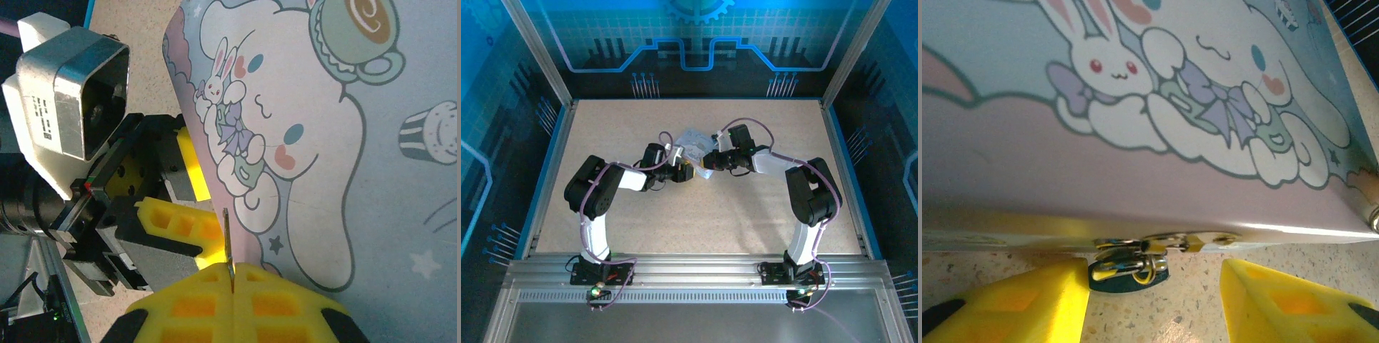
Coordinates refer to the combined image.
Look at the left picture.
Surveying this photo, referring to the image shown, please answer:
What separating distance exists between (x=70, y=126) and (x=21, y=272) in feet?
2.515

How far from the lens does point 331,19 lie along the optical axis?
8.1 cm

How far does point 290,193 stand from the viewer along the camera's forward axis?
0.289ft

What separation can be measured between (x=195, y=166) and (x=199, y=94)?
57mm

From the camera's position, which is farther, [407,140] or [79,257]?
[79,257]

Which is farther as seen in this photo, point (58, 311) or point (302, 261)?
point (58, 311)

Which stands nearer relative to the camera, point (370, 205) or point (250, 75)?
point (370, 205)

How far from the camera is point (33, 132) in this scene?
0.111m

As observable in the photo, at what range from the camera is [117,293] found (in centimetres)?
32.8

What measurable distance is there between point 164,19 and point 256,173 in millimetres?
289

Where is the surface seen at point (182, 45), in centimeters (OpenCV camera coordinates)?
(-2.3, -6.5, 14.0)

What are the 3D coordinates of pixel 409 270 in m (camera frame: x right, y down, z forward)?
(0.042, 0.022, 0.064)

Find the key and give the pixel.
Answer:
(227, 239)

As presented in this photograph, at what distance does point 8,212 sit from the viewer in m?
0.162

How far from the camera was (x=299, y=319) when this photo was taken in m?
0.060

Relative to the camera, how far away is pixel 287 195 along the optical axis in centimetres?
8.9

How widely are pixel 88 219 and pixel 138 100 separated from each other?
0.768 feet

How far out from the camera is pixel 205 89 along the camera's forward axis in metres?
0.122
